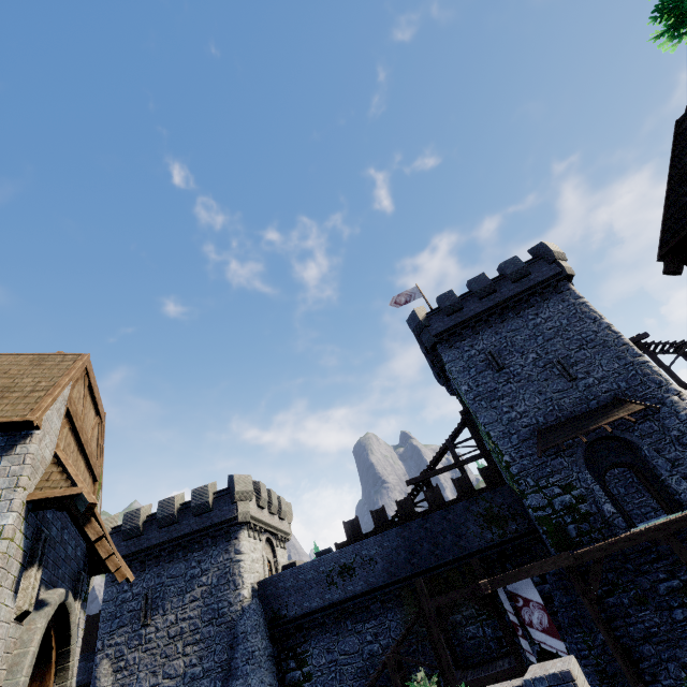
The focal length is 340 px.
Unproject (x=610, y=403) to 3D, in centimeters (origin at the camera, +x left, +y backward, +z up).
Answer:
(-1480, -1906, -331)

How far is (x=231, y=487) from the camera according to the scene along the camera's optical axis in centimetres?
2477

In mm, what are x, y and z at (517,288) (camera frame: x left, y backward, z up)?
(-12322, -24266, 3905)

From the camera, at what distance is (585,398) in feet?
64.6

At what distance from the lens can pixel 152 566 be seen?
23234 mm

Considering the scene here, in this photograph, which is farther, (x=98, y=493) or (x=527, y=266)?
(x=527, y=266)

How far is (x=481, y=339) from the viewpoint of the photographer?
78.9ft

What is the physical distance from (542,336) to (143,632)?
31220 millimetres

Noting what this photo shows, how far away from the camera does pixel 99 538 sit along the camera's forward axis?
21.1ft

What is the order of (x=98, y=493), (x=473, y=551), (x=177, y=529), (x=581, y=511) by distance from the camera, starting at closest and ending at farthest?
(x=98, y=493), (x=581, y=511), (x=473, y=551), (x=177, y=529)

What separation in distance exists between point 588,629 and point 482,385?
485 inches

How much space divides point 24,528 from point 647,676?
21.1 metres

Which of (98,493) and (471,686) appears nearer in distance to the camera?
(98,493)

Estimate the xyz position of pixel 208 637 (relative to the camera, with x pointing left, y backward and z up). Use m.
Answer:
(8.01, -20.42, -17.45)

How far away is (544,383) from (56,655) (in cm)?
2333

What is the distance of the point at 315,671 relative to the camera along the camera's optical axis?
19.9 metres

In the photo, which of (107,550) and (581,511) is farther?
(581,511)

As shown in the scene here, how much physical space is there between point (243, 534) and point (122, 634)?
867 centimetres

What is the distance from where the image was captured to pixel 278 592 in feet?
73.0

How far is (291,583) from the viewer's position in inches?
876

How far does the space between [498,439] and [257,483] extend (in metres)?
18.1

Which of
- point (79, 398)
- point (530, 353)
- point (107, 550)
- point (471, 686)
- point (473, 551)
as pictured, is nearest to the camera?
point (107, 550)

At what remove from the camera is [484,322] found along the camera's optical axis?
24438mm
